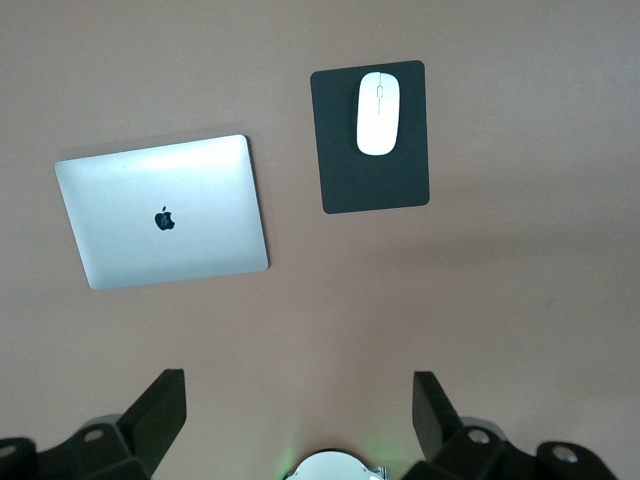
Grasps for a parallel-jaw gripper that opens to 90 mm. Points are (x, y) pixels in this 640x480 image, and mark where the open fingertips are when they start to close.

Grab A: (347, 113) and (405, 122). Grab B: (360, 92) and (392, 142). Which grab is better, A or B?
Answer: A

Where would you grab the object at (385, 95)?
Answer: [[349, 114], [402, 115]]

